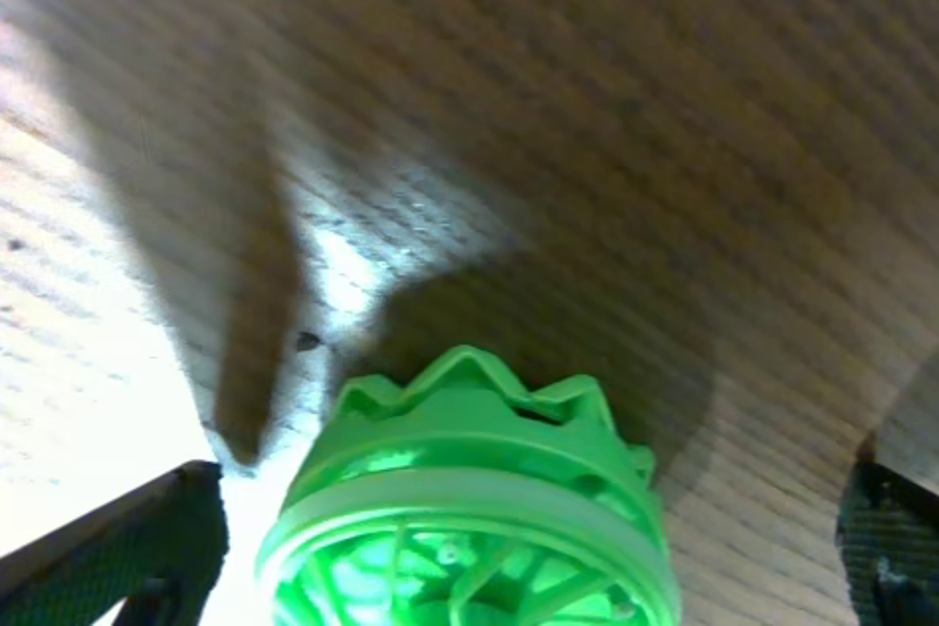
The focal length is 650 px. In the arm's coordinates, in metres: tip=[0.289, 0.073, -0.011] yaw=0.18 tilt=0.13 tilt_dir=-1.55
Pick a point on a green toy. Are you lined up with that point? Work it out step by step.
Green toy: pixel (466, 506)
Spot straight below the gripper: (517, 498)
Gap right in the image ~ -0.005 m
Gap up in the image ~ 0.021 m
Image right, in the arm's axes = (cos(yaw), sin(yaw)) = (cos(0.18), sin(0.18)) = (0.984, 0.179)
Image up, in the arm's axes = (-sin(yaw), cos(yaw)) = (-0.179, 0.984)
Move = gap right * image right + gap up * image up = -0.005 * (0.984, 0.179) + 0.021 * (-0.179, 0.984) = (-0.009, 0.020) m
Goal = tip + move = (0.289, 0.073) + (-0.009, 0.020) = (0.280, 0.093) m
Distance to move = sqrt((-0.009)**2 + 0.020**2) = 0.022 m
Lined up (within 0.02 m)? 0.022 >= 0.02, so no
